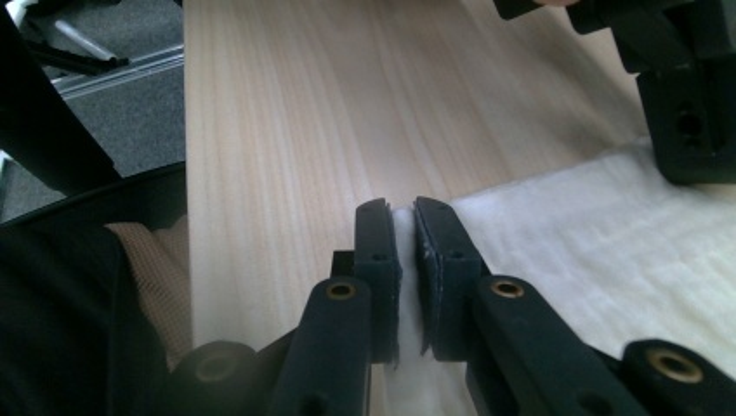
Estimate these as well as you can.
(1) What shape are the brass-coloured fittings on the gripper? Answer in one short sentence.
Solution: They are round, like small rings.
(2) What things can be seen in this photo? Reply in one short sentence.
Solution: A black gripper, a white cloth, a wooden tabletop, part of another black device and a grey floor are in view.
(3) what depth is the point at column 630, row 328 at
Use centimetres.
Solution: 8.5 cm
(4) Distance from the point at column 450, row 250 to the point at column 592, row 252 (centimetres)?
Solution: 5.1 cm
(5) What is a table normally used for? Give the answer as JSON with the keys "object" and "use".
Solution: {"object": "table", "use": "holding things up on a flat surface for work or meals"}
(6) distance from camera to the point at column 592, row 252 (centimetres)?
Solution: 10.1 cm
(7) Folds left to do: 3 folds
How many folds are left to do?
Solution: 3 folds
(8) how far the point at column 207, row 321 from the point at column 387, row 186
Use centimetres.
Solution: 7.0 cm
